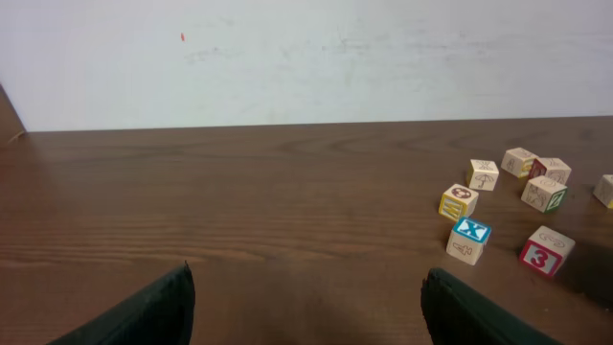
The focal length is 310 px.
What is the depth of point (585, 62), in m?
0.551
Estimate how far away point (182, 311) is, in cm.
9.1
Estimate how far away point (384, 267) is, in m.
0.305
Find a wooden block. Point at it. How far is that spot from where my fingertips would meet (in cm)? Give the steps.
Where the fingertips would meet: pixel (305, 283), depth: about 9.5 cm
Wooden block: pixel (469, 236), depth: about 29.5 cm
Ahead = object depth - fingertip depth = 29.5 - 9.5 = 20.0 cm
Right of the fingertips: about 15.4 cm
Down from the fingertips: about 2.6 cm
Distance = sqrt(ahead^2 + right^2 + down^2) = sqrt(20.0^2 + 15.4^2 + 2.6^2) = 25.4 cm
